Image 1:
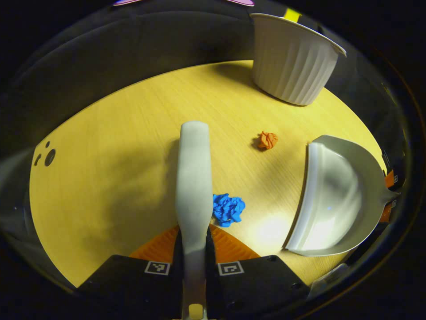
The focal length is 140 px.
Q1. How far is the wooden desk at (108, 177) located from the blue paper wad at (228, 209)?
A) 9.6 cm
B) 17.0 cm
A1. B) 17.0 cm

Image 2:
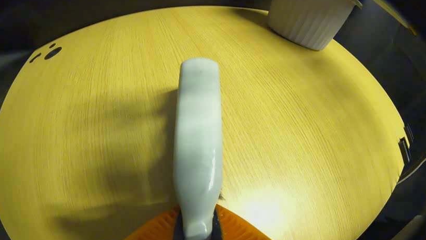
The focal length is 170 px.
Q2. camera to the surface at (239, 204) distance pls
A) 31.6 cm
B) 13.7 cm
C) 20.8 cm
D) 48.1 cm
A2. B) 13.7 cm

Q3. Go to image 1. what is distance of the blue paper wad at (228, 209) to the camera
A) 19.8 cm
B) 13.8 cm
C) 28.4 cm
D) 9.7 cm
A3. B) 13.8 cm

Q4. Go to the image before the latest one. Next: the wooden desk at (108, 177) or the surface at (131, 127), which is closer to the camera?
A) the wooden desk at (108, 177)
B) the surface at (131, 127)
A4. A) the wooden desk at (108, 177)

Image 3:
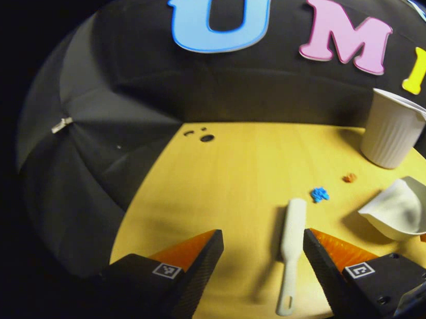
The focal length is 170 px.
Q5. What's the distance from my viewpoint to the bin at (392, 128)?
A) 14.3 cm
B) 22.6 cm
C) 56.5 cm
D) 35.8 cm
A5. B) 22.6 cm

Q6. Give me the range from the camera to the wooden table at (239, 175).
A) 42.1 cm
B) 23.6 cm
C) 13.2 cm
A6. A) 42.1 cm

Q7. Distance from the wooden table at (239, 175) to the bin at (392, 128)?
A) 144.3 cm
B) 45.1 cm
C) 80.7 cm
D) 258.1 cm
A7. B) 45.1 cm

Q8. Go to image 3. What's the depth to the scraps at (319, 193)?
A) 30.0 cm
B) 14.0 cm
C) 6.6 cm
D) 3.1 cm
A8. A) 30.0 cm

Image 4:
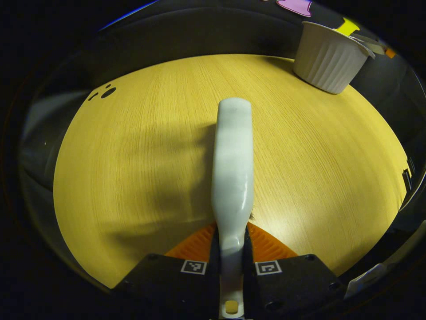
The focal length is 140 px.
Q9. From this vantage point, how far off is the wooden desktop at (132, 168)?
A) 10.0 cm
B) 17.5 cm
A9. B) 17.5 cm

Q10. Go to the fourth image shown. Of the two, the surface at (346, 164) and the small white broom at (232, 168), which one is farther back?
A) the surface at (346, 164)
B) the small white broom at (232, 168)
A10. A) the surface at (346, 164)

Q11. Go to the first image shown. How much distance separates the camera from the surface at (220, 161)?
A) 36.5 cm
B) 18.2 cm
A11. B) 18.2 cm

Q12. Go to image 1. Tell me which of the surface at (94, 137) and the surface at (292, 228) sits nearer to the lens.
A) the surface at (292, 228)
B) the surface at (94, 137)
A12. A) the surface at (292, 228)

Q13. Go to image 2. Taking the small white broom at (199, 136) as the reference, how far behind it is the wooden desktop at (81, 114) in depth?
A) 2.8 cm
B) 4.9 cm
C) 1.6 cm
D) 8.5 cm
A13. B) 4.9 cm

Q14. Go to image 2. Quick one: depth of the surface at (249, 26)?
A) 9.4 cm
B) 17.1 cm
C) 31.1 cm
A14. C) 31.1 cm

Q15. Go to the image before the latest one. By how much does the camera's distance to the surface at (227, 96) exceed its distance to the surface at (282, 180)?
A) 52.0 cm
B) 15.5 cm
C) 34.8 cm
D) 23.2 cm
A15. B) 15.5 cm

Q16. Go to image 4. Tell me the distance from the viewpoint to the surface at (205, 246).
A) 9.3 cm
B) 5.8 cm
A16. A) 9.3 cm

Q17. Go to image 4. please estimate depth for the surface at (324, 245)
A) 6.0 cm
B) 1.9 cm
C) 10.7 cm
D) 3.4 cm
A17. C) 10.7 cm

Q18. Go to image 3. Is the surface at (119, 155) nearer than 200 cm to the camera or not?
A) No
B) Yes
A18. B) Yes

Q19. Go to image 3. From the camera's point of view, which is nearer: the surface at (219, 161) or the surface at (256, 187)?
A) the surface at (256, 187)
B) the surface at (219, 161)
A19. A) the surface at (256, 187)

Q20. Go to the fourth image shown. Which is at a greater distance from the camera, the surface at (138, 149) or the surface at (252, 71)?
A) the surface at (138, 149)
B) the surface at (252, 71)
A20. B) the surface at (252, 71)

